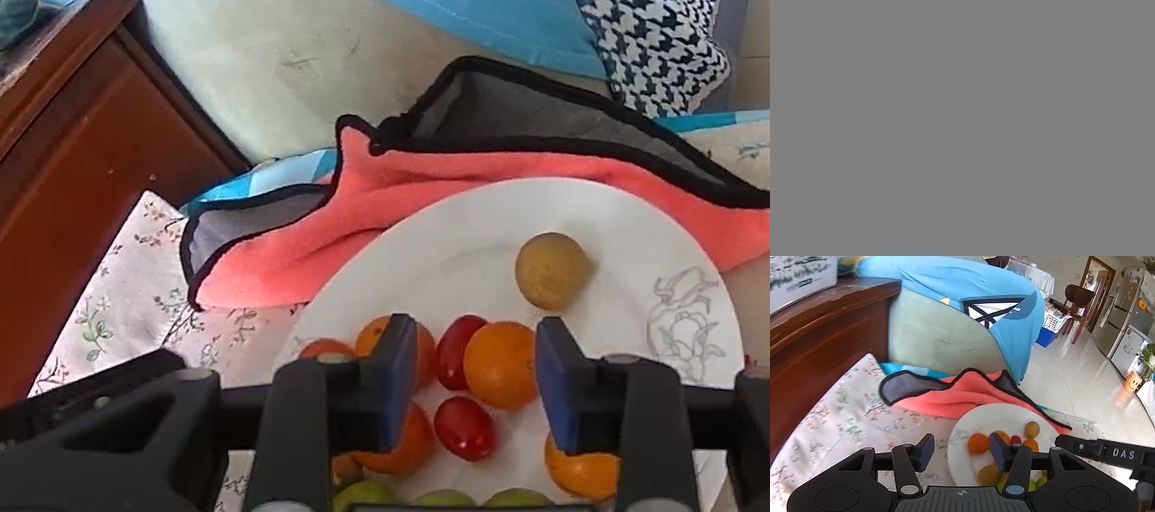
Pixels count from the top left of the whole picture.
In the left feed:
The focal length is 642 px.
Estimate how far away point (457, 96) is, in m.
0.32
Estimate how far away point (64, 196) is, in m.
0.39
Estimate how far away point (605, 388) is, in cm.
9.5
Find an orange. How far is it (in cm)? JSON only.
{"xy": [500, 363], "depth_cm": 21.4}
